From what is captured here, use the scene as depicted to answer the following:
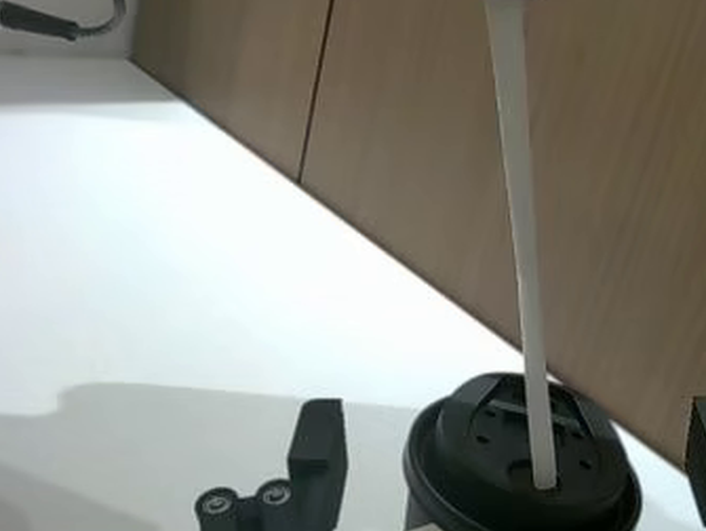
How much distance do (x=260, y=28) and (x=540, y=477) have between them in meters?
0.597

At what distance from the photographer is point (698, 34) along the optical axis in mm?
430

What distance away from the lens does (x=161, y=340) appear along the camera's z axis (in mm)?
505

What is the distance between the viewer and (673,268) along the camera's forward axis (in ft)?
1.531

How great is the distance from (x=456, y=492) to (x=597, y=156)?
28.3 cm

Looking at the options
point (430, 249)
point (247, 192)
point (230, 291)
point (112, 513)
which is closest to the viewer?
point (112, 513)

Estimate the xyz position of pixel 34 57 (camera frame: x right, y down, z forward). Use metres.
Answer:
(-0.329, -0.218, 0.910)

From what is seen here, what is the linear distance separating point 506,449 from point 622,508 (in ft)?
0.154

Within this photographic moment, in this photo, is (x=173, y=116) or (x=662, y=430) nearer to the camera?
(x=662, y=430)

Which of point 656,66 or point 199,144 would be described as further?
point 199,144

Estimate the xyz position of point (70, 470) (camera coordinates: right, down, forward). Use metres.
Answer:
(-0.128, 0.095, 0.403)

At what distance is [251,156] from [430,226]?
0.751 ft

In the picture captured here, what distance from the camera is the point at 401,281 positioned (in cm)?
63.1

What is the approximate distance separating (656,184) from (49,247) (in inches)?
15.39

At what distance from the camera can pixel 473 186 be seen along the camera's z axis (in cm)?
58.9

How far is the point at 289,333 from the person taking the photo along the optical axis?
539 millimetres

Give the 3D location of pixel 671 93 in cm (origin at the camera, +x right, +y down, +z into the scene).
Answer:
(18.0, -9.8, 44.9)

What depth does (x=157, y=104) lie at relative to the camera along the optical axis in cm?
86.3

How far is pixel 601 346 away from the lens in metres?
0.518

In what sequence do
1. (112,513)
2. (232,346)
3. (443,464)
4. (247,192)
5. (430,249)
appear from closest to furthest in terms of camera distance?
(443,464) < (112,513) < (232,346) < (430,249) < (247,192)

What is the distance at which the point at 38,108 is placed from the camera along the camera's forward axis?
0.782 m

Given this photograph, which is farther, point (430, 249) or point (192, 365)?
point (430, 249)

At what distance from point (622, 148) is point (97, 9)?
69.2 centimetres
